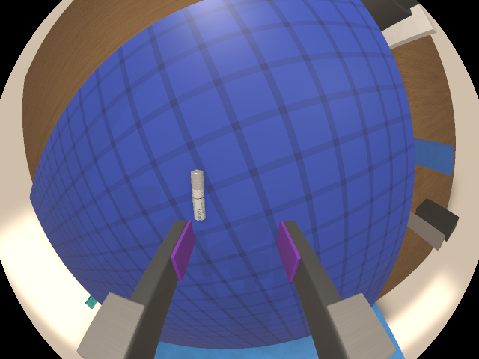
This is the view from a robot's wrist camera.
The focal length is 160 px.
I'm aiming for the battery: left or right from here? My answer: left.
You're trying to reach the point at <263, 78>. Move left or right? My answer: right.
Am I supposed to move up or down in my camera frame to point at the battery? Up, in the camera frame.
